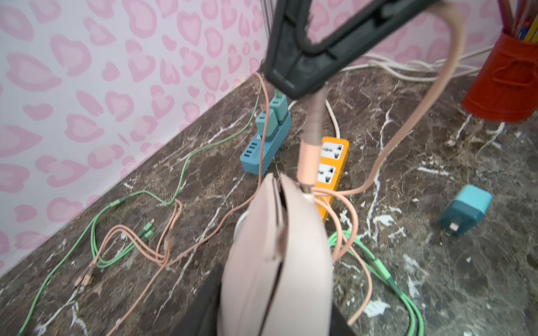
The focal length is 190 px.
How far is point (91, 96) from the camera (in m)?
0.408
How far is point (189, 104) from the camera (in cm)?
57.5
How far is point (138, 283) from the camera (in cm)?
29.4
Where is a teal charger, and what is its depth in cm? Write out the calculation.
Location: (464, 212)
Endpoints: (449, 232), (482, 189)
Span in the image = √((482 - 449)² + (232 - 189)²) = 54 px
Real span ≈ 6.2 cm
Distance = focal length × real span / span in the image = 190 × 6.2 / 54 = 21.8 cm
